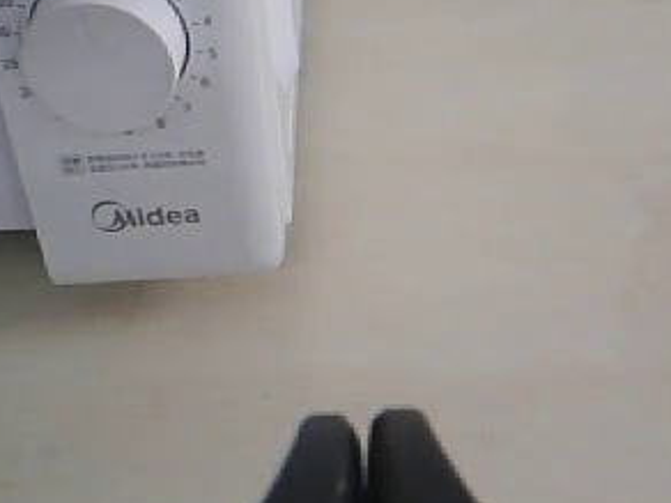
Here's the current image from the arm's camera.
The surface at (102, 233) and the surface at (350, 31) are 22.6 cm apart.
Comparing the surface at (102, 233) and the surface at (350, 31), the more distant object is the surface at (350, 31).
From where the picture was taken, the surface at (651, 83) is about 49.6 cm away.
